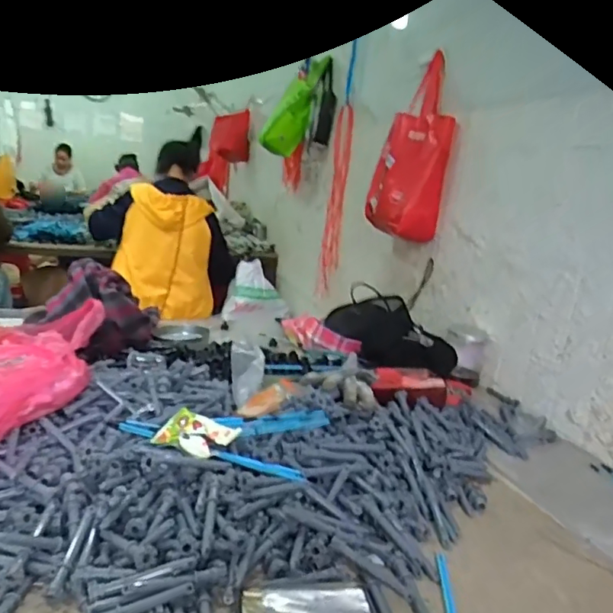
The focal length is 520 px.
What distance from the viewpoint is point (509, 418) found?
0.958 metres

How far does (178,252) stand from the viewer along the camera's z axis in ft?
6.530

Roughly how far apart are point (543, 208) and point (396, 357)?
0.396 meters

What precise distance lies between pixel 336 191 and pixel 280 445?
131.8cm

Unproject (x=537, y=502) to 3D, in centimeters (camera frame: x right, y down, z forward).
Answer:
(31.7, 26.7, 71.8)

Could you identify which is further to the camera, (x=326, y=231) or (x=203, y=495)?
(x=326, y=231)

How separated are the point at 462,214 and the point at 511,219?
6.37 inches

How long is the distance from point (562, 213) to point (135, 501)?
82.1 centimetres

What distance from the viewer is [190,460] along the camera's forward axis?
0.641m

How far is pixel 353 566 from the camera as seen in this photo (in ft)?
1.818

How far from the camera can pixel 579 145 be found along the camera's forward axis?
89.2 centimetres

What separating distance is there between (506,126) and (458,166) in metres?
0.163

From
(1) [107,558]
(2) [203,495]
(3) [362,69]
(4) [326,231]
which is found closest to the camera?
(1) [107,558]

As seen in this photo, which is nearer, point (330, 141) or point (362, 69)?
point (362, 69)

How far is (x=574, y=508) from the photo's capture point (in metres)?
0.690

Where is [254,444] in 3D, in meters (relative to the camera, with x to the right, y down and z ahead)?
(-0.069, 0.184, 0.697)

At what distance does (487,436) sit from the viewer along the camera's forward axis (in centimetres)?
88.6

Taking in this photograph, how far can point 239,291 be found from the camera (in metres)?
2.165

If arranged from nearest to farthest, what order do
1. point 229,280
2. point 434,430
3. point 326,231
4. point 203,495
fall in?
point 203,495, point 434,430, point 326,231, point 229,280

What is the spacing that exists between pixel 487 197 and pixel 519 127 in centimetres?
15.2

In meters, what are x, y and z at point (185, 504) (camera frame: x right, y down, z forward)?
(-0.138, 0.226, 0.600)

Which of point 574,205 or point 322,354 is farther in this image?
point 322,354

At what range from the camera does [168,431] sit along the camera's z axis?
674mm
